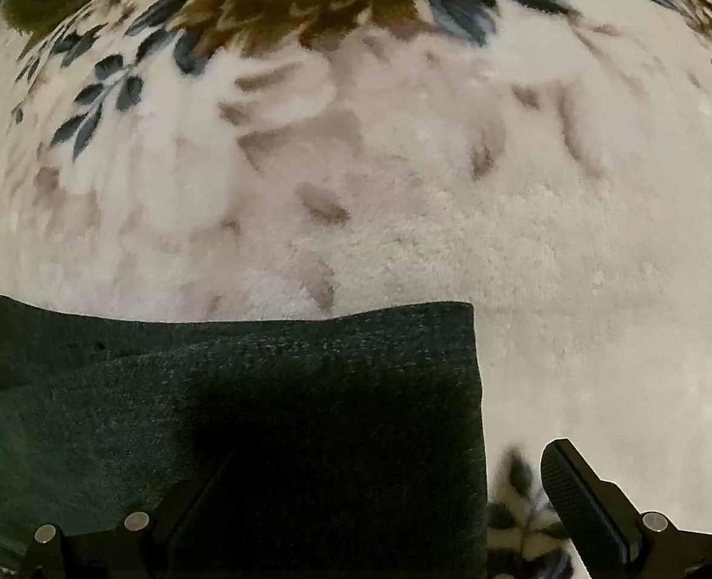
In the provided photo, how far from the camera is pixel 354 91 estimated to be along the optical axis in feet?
0.415

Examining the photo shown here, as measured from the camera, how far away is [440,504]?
0.096 meters

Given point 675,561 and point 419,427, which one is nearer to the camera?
point 675,561

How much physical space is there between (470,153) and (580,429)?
11.3cm

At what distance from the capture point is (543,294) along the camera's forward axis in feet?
0.393

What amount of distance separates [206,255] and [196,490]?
0.083 metres

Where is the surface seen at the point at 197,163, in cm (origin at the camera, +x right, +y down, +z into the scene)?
(-6.4, -5.1, 13.2)

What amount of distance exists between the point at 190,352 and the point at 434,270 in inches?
3.35

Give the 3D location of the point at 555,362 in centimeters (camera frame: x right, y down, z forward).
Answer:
(7.3, 2.6, 12.0)

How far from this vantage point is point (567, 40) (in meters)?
0.118

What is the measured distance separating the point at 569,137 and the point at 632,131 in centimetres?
3.5

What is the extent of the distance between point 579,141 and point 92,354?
214 mm

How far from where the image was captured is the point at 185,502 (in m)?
0.073

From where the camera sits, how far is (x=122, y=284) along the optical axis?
0.442 ft

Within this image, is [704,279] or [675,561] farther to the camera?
[704,279]

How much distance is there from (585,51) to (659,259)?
99 millimetres

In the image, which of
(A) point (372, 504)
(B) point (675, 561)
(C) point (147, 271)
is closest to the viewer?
(B) point (675, 561)

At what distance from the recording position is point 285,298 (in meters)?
0.128

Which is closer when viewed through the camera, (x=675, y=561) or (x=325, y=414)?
(x=675, y=561)

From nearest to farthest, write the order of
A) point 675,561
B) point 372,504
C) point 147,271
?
1. point 675,561
2. point 372,504
3. point 147,271

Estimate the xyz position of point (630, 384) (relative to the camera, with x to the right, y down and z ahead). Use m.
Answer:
(0.111, 0.036, 0.115)

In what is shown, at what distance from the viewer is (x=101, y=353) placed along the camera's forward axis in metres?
0.125

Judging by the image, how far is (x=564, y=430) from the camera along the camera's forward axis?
0.118m
